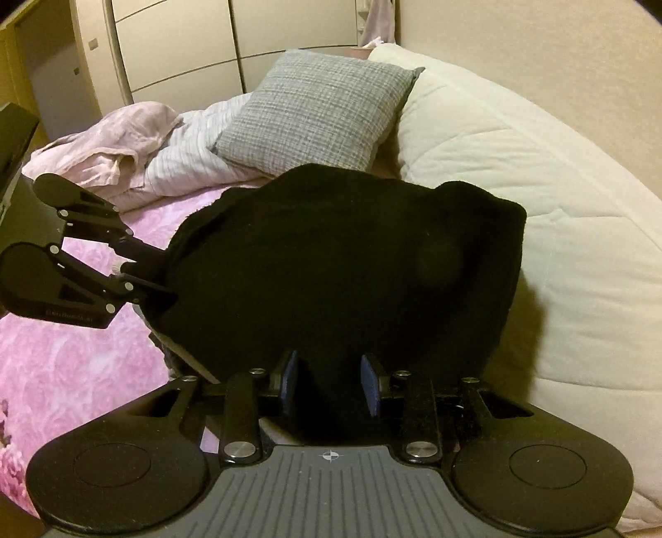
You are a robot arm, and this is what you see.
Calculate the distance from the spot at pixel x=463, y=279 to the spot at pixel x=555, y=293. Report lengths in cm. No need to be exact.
12 cm.
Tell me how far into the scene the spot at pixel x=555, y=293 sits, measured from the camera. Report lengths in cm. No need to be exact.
22 cm.
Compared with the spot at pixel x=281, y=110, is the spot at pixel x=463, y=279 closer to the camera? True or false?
True.
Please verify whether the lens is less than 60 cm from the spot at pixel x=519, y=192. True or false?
True.
